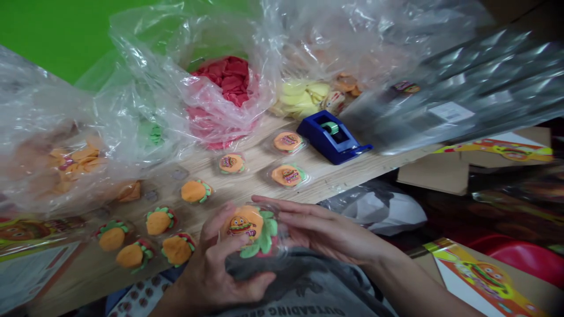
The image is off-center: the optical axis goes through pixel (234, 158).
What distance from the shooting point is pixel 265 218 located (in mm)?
169

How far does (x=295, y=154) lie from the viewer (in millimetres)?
329

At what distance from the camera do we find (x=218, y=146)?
377mm

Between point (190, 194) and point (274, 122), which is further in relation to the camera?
point (274, 122)

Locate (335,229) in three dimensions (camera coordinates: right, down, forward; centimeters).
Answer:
(9.7, 9.1, 13.2)

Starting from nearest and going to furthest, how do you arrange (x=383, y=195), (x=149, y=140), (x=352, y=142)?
1. (x=352, y=142)
2. (x=149, y=140)
3. (x=383, y=195)

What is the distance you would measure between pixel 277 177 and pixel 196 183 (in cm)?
18.2

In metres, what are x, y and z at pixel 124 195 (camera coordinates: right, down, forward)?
(-0.281, 0.125, 0.349)

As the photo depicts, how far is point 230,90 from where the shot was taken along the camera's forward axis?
380 mm

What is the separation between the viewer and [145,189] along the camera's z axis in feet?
1.244

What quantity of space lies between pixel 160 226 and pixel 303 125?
0.439 m

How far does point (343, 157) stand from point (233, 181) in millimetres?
252

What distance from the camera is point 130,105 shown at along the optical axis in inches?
10.70

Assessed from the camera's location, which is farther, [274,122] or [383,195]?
[383,195]

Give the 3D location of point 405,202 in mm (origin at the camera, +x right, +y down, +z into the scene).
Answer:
(773, 267, 624)

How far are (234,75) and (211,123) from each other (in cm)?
22.0

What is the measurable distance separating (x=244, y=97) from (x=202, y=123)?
170 millimetres

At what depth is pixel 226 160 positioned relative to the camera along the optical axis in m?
0.319

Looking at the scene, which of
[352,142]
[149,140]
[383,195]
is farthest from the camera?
[383,195]

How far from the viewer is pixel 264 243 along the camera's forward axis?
15.3 centimetres

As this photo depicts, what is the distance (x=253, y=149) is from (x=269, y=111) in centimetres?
14.1

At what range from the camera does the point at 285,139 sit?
0.313m
